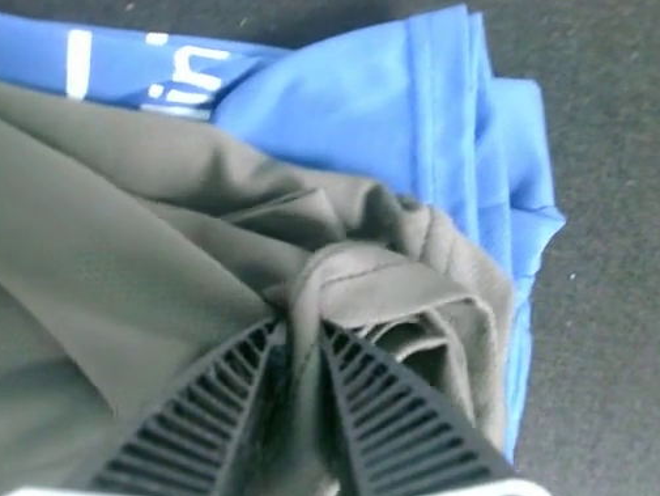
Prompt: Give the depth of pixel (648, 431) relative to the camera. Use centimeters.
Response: 20.6 cm

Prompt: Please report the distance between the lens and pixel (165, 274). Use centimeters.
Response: 12.9 cm

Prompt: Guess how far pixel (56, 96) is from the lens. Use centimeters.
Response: 14.8 cm

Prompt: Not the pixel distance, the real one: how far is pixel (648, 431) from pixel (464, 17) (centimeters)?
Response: 15.1 cm

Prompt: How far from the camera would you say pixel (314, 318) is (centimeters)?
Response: 12.4 cm

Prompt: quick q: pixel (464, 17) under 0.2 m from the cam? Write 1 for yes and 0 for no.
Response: 1

